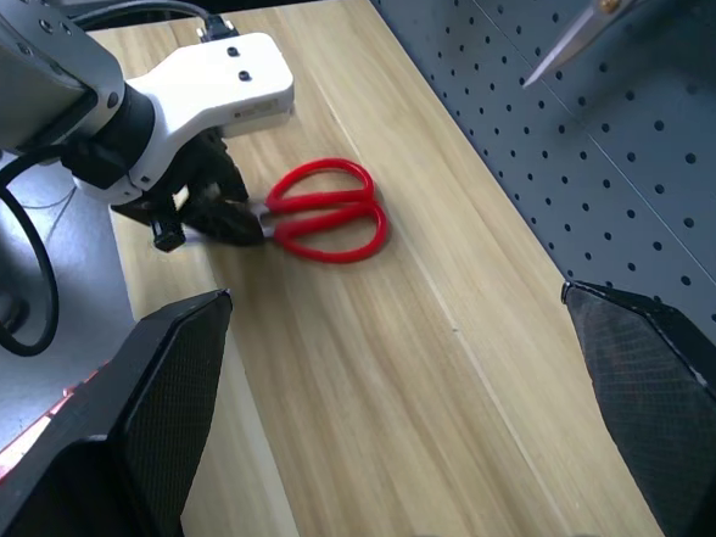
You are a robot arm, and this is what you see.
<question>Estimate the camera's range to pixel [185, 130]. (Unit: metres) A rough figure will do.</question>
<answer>0.23 m</answer>
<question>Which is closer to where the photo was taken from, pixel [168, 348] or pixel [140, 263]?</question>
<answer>Pixel [168, 348]</answer>
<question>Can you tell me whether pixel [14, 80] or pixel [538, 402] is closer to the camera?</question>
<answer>Pixel [14, 80]</answer>
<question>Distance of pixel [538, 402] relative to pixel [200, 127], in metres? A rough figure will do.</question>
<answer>0.26 m</answer>
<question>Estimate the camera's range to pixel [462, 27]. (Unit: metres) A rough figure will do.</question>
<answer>0.37 m</answer>
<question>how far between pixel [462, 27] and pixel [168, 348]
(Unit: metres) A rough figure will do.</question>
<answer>0.38 m</answer>
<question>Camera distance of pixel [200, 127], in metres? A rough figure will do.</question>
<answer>0.23 m</answer>
